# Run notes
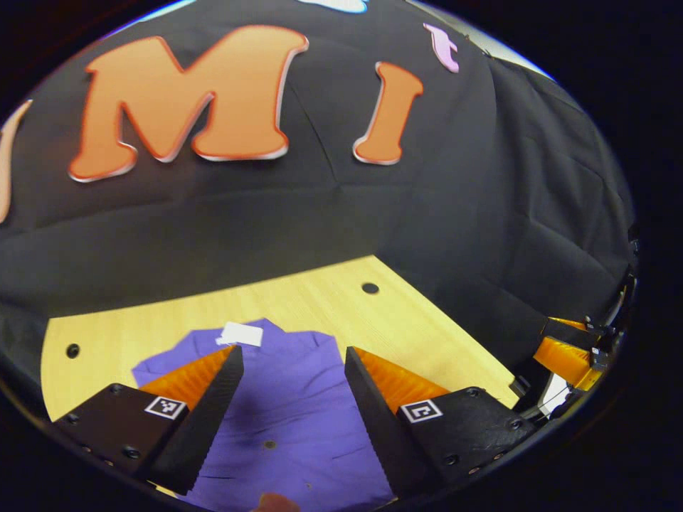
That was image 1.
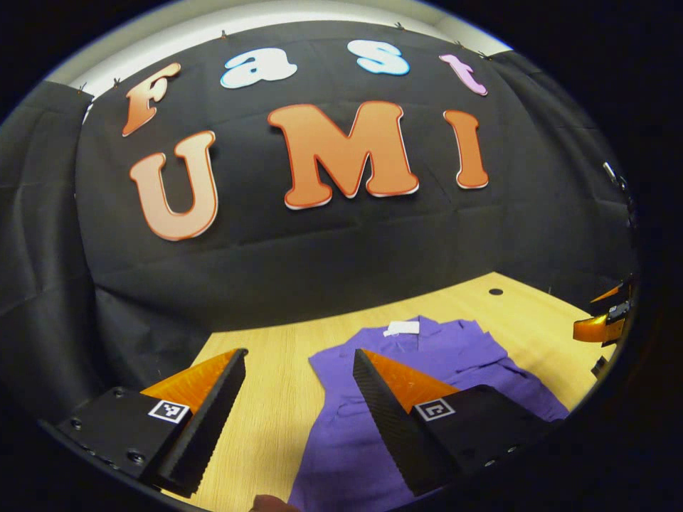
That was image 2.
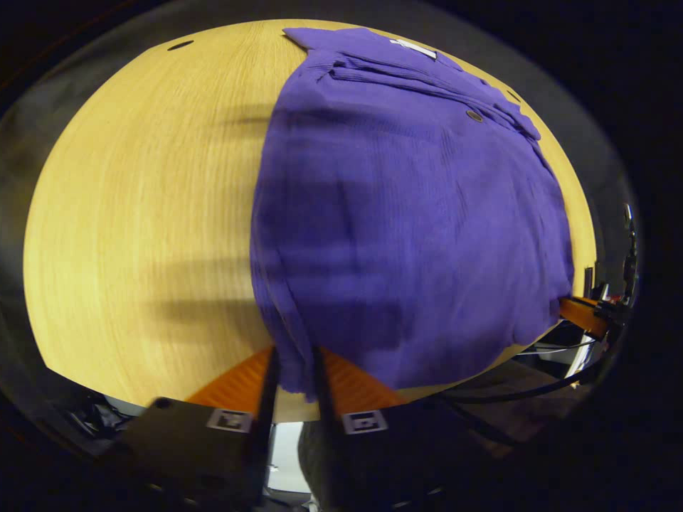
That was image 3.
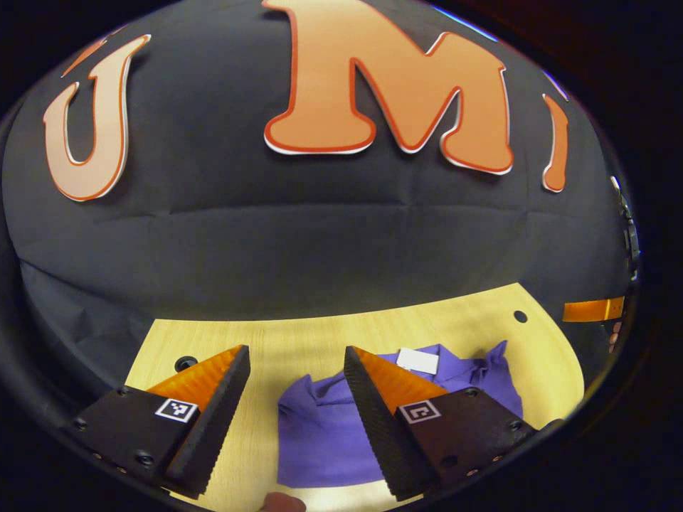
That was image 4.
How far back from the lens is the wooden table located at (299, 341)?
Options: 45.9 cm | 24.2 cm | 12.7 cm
45.9 cm
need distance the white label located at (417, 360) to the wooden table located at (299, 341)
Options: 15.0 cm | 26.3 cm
26.3 cm
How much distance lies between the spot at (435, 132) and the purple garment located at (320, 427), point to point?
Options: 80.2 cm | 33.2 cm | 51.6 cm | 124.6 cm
51.6 cm
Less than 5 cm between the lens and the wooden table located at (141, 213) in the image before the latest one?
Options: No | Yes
No
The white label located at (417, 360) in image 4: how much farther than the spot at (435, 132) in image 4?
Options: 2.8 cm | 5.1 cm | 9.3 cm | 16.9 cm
16.9 cm
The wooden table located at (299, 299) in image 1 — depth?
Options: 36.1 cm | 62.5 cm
62.5 cm
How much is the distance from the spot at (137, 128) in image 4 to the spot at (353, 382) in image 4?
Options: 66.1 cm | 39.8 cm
39.8 cm
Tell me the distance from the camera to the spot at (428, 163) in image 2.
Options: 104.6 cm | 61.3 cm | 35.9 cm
61.3 cm
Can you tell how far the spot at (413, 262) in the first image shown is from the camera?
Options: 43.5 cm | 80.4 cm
80.4 cm
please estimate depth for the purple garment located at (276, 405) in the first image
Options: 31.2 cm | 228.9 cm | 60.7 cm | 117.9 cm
31.2 cm
